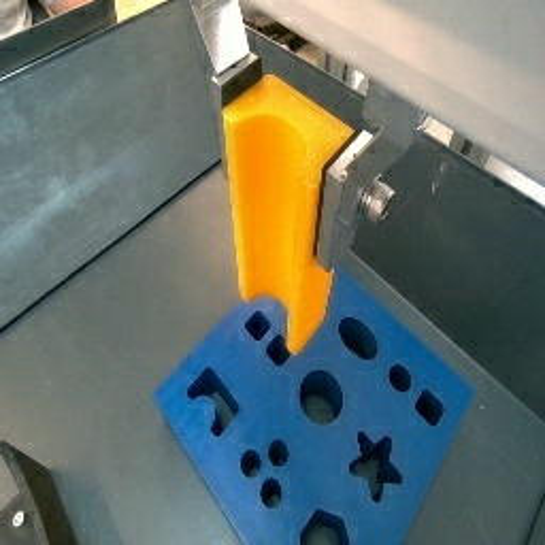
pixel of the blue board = (213, 448)
